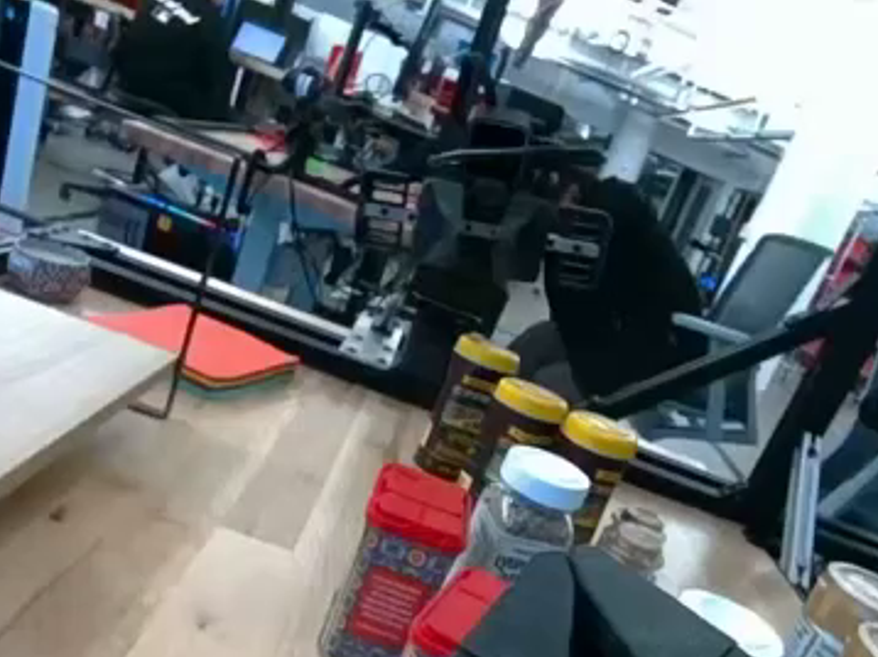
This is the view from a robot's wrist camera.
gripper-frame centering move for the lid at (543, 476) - 0.016 m to the right and 0.090 m down.
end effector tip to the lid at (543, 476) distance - 0.275 m.
